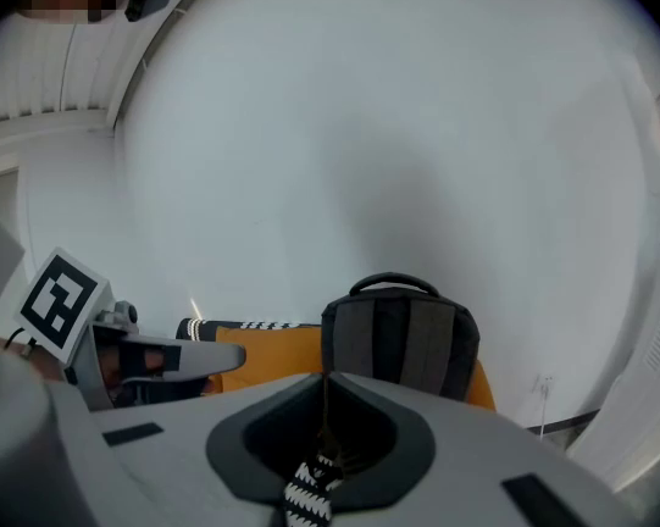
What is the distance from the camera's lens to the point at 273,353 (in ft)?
1.57

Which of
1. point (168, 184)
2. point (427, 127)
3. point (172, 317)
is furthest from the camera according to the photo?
point (172, 317)

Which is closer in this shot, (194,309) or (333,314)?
(333,314)

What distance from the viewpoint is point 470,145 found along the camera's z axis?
1.006 ft

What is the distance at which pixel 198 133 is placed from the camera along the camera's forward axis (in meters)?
0.58

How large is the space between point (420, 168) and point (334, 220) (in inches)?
9.07

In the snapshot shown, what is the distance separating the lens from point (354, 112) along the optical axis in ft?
1.24

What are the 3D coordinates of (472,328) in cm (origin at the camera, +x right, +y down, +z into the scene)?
(21.8, 9.4, 23.1)

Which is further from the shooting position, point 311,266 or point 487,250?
point 311,266

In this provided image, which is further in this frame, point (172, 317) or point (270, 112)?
point (172, 317)

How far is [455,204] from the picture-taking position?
351 millimetres

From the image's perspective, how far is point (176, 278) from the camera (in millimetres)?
885

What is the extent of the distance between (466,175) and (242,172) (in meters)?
0.62

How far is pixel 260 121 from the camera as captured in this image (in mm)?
472

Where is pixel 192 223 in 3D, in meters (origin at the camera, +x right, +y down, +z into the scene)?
(-0.608, -0.188, 0.700)

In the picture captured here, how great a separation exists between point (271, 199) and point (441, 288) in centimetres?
51.5

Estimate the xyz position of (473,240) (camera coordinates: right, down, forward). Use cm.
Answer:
(31.6, -5.5, 35.1)

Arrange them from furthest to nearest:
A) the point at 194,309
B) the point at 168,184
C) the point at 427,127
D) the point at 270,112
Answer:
the point at 194,309, the point at 168,184, the point at 270,112, the point at 427,127

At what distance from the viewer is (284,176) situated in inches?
19.15

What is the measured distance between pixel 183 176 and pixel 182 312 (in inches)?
32.77

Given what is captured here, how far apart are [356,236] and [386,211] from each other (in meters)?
0.09

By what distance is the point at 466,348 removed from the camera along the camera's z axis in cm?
22.8

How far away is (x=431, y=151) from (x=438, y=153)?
0.052 feet
